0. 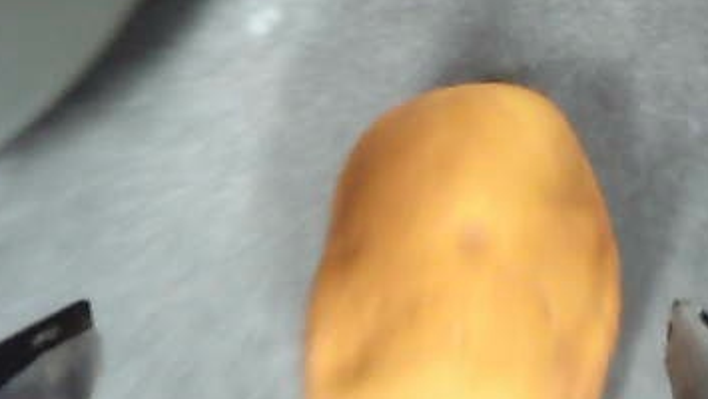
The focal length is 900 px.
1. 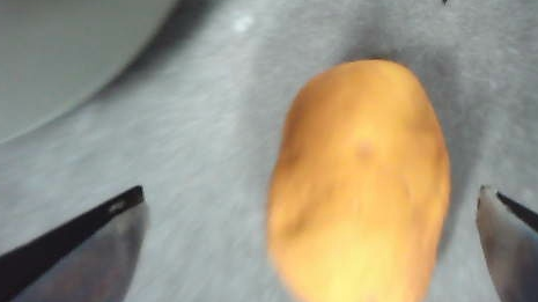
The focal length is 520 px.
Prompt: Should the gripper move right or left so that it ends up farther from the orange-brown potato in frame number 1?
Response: left

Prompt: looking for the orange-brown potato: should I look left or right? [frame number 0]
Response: right

